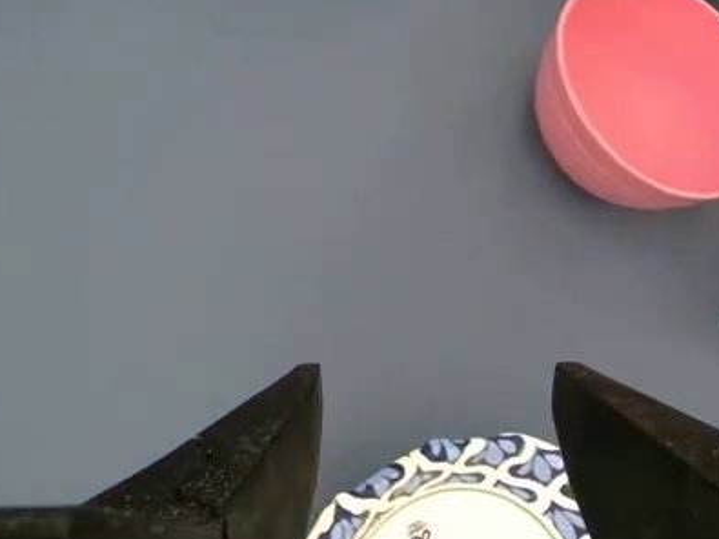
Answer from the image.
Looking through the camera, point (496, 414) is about 0.331 m away.
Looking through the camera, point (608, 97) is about 0.409 m away.
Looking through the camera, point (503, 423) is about 0.331 m away.
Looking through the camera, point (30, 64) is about 0.324 m away.
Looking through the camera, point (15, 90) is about 0.317 m away.
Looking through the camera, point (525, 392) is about 0.340 m away.
